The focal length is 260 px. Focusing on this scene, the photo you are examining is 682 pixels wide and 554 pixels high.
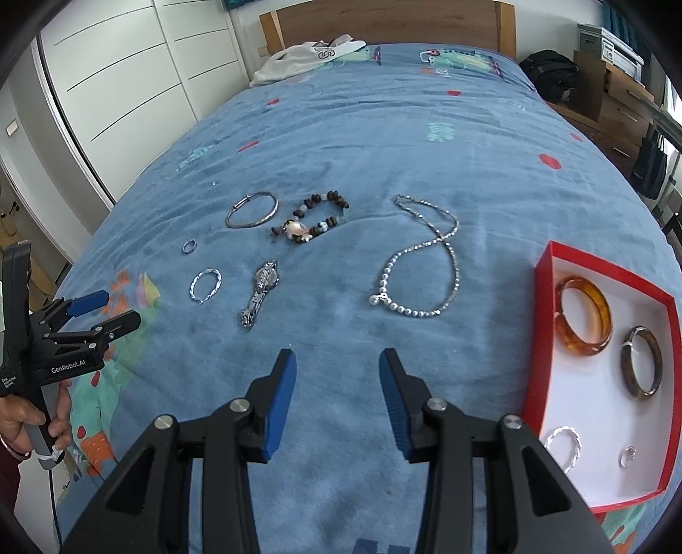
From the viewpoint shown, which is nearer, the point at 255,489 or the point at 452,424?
the point at 452,424

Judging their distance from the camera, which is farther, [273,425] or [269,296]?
[269,296]

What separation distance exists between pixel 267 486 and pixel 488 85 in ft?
3.616

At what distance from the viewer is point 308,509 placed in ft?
0.408

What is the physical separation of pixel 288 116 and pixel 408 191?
1.362 ft

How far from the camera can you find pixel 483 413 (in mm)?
136

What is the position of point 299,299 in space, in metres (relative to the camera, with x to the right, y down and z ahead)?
(-0.032, 0.011, 0.218)

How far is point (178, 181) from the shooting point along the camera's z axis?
1.379 ft

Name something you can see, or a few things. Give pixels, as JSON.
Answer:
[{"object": "amber bangle", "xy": [584, 315]}, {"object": "red box", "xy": [554, 264]}, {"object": "twisted hoop", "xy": [563, 447]}, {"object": "dark bangle", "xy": [643, 362]}, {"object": "ring", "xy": [627, 457]}, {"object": "pearl necklace", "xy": [420, 260]}]

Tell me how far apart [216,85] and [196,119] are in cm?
32.3

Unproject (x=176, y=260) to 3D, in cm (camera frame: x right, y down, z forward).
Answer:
(-20.2, -3.3, 28.1)

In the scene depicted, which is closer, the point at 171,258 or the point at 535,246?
the point at 535,246

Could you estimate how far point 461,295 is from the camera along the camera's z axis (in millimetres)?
185

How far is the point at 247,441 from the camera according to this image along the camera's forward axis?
0.061 metres

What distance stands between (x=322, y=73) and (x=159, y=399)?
119.0cm

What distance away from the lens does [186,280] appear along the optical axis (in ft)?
0.848

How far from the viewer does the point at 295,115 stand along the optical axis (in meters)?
0.498

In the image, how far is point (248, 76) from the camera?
1399 mm
